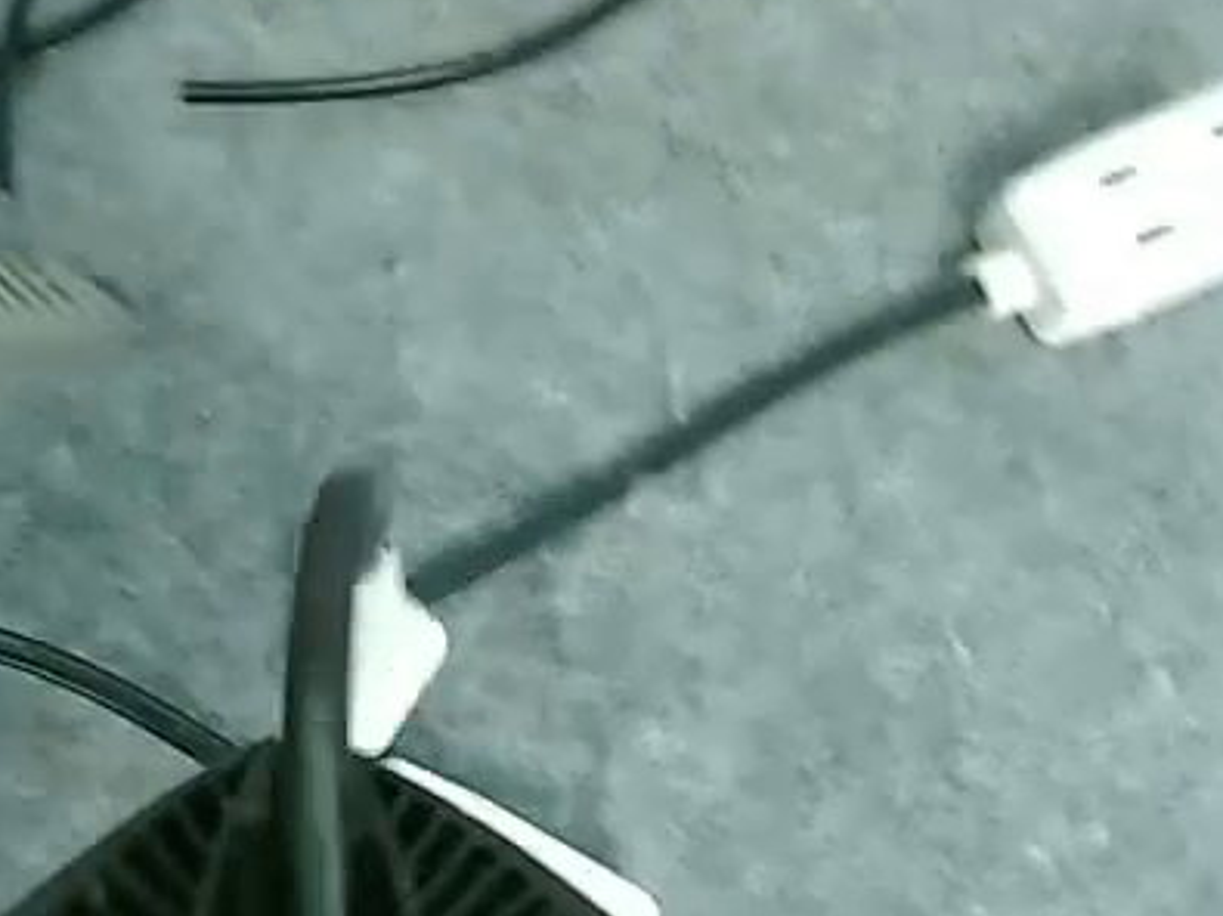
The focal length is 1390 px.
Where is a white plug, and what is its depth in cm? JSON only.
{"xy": [1181, 199], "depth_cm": 23.5}
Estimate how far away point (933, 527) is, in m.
0.239
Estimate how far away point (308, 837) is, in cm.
11.2
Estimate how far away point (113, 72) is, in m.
0.261
